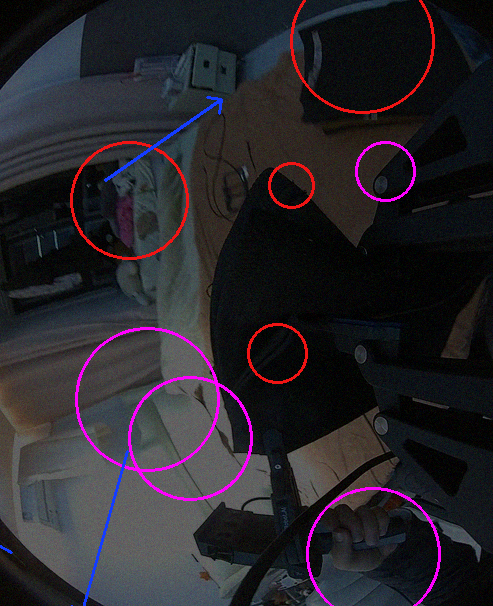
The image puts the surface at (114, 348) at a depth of 163.0 cm.
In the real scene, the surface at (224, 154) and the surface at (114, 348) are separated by 159.8 cm, point to point.
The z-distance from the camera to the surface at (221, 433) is 139.8 cm.
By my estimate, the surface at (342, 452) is 63.7 cm from the camera.
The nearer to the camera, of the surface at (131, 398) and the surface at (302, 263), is the surface at (302, 263).
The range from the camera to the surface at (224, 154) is 83.1 cm.
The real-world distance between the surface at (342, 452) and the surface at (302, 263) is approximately 78.7 cm.
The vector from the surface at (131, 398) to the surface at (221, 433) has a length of 102.2 cm.
